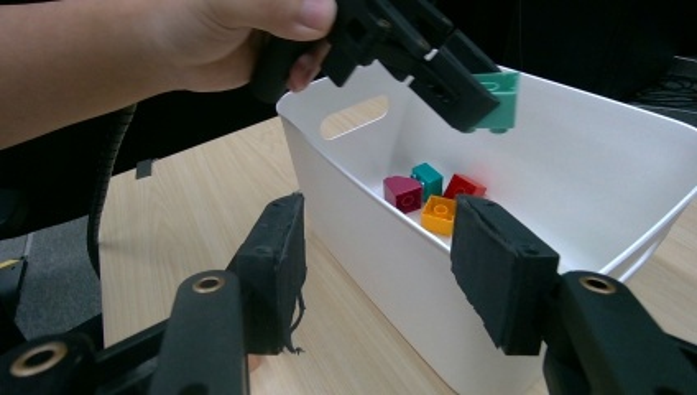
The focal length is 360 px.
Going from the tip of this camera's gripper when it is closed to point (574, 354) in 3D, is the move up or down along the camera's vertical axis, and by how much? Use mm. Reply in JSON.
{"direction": "down", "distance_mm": 21}

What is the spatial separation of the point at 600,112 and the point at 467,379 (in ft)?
0.661

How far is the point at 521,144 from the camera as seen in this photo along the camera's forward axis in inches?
12.36

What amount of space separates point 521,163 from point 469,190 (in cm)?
5.7

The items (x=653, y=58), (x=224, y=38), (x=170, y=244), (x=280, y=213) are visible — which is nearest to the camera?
(x=280, y=213)

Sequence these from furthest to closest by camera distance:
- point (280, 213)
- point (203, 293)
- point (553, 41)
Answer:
1. point (553, 41)
2. point (280, 213)
3. point (203, 293)

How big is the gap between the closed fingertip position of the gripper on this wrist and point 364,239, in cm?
13.1

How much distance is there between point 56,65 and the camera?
8.16 inches

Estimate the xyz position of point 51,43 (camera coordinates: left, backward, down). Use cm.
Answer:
(16.9, -20.2, -8.7)

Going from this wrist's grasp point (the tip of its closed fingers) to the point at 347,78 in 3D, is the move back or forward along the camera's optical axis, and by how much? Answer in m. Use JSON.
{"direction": "forward", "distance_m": 0.078}

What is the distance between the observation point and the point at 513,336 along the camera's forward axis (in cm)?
7.4

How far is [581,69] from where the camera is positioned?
56.29 inches

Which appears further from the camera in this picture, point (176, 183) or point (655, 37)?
point (655, 37)

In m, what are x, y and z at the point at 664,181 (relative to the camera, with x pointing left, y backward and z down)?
(-0.202, -0.226, -0.010)

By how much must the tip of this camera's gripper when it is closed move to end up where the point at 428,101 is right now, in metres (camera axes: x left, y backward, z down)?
(-0.031, -0.063, -0.054)

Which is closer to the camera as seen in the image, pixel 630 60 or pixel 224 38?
pixel 224 38

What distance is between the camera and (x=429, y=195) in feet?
1.232

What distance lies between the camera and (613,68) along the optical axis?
1.398 metres

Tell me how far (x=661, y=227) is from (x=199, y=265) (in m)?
0.361

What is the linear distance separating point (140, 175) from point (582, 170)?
0.529 m

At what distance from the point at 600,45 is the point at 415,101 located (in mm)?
1395

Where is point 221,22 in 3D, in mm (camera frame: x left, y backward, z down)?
(61, -172, -85)

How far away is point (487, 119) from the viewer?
177 mm

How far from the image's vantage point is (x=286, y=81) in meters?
0.222

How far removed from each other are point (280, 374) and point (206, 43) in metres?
0.233

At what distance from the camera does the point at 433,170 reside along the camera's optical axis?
379 mm
